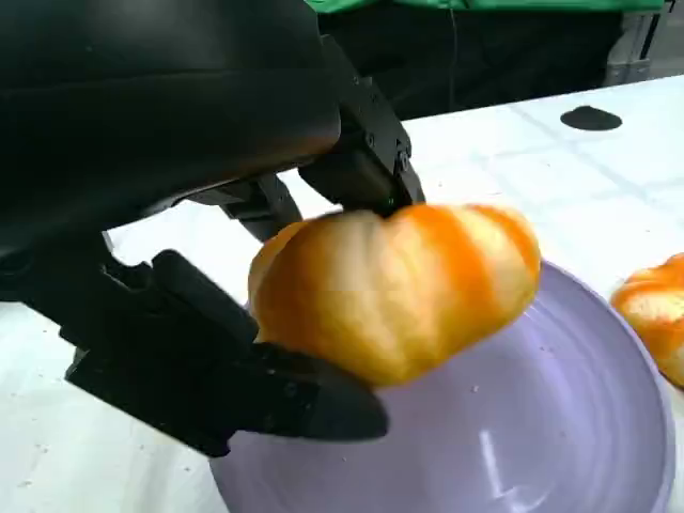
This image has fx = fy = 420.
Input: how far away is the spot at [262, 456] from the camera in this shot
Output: about 180 mm
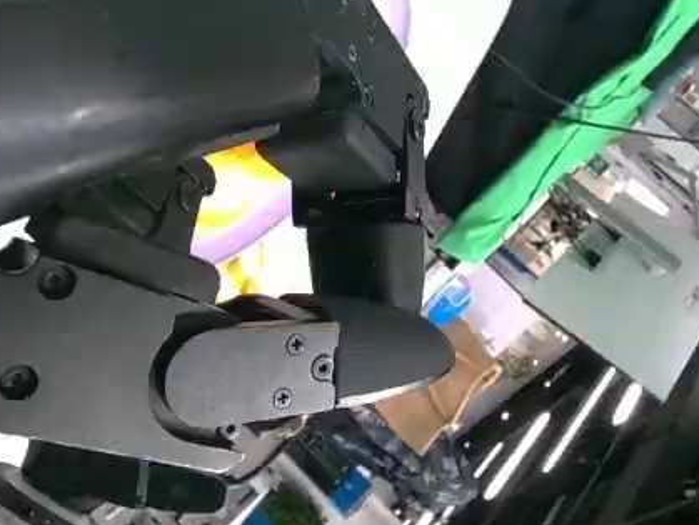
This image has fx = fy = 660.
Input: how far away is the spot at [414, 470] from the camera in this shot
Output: about 1929 mm
